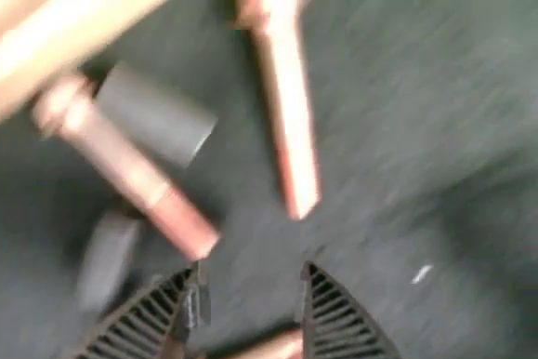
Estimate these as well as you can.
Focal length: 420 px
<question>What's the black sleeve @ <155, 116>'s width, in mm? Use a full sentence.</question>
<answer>A grasp on the black sleeve @ <155, 116> requires a jaw opening of about 19 millimetres.</answer>
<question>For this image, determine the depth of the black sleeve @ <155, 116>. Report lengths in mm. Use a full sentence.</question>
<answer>The black sleeve @ <155, 116> lies at roughly 127 millimetres from the camera.</answer>
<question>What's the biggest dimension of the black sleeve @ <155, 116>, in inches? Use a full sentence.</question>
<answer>The estimated length of the black sleeve @ <155, 116> is 1.4 inches.</answer>
